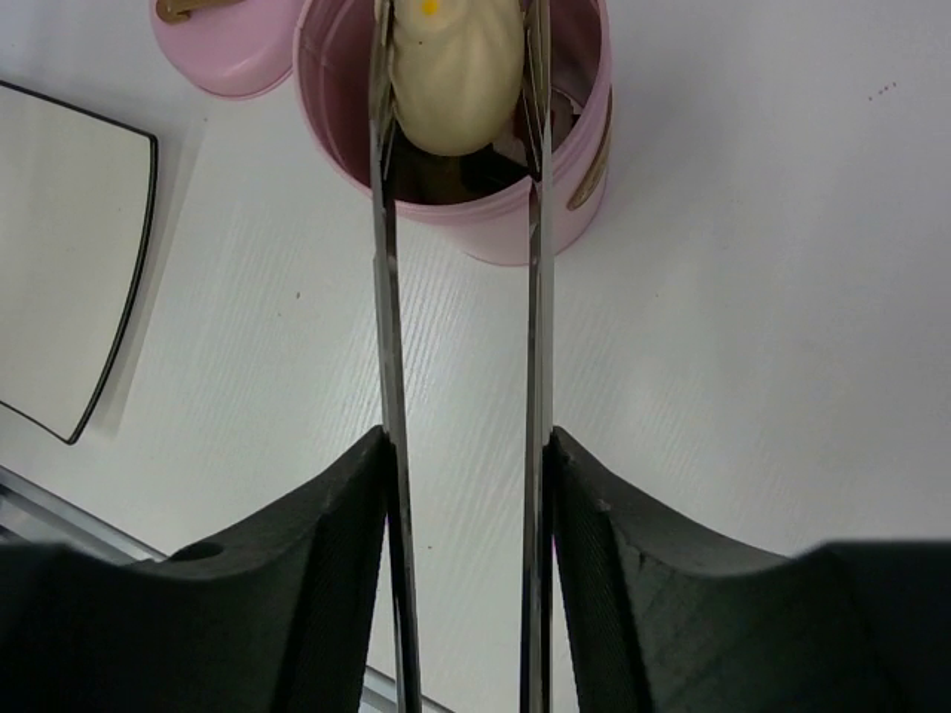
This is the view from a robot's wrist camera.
Q: lateral offset of the lid from the end effector's fingertips. Give it in cm. Roughly is fine. Digits only. Use signs: + is right.

-14

What's the along-axis gap between the gripper tips and the lid (cm)? Roughly is fine. Digits only.

29

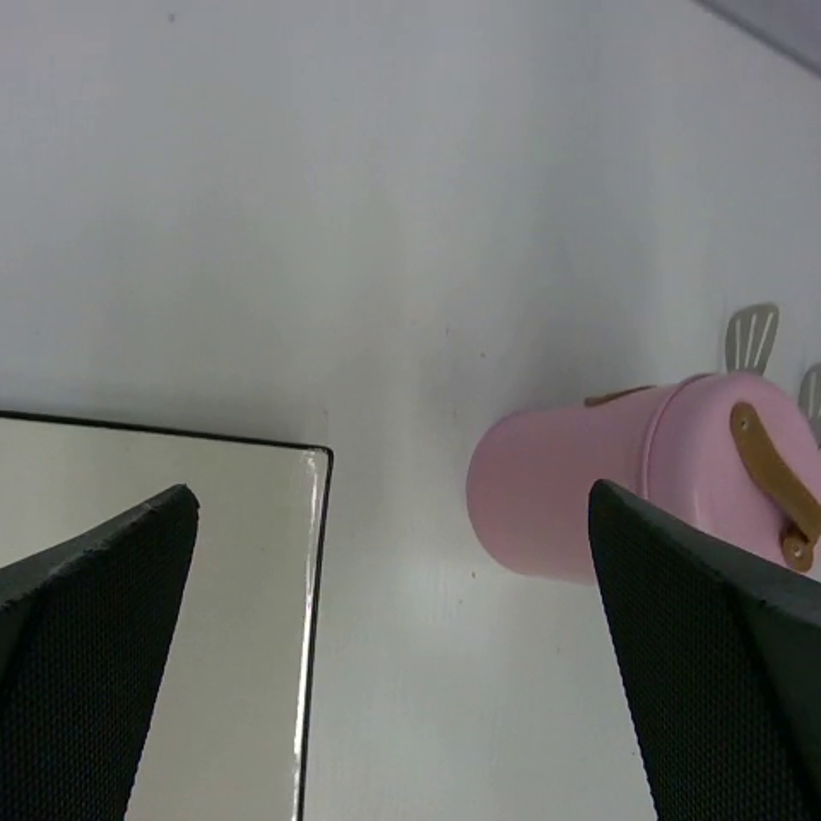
Q: lateral offset of the pink lid from the end effector's fingertips. Give it in cm. Roughly is fine. Digits only. Count right as positive.

+13

What's the along-axis gap between the gripper tips and the pink lid (cm)? Roughly is fine. Digits only.

8

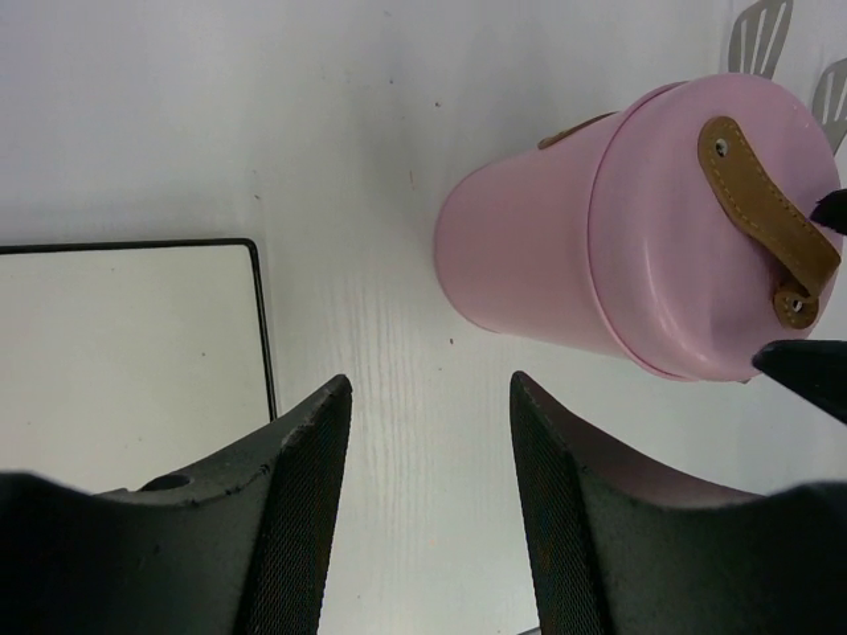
Q: lateral offset of the brown strap @ (755,204) from the end effector's fingertips. Give it in cm. Roughly is fine. Digits only. Positive means right.

+11

What's the along-axis gap between the gripper tips and the brown strap @ (755,204) (cm)? Roughly is fine. Digits only.

5

